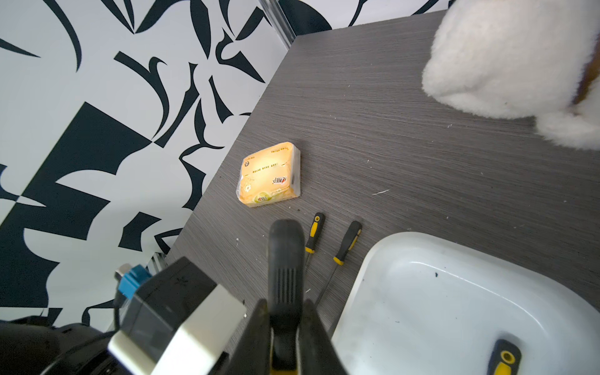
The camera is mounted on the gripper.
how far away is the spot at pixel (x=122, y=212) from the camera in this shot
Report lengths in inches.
The spot at pixel (x=122, y=212) sits about 20.6 inches away.
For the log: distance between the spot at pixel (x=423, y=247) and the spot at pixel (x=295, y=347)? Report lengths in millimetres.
Estimated: 200 millimetres.
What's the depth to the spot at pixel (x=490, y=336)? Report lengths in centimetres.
It's about 19.7 centimetres away.
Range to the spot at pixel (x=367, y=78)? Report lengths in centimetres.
Close to 41.2 centimetres.
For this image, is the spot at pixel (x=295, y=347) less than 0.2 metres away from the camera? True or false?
True
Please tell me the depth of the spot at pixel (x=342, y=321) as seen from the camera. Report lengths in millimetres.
Its depth is about 213 millimetres.
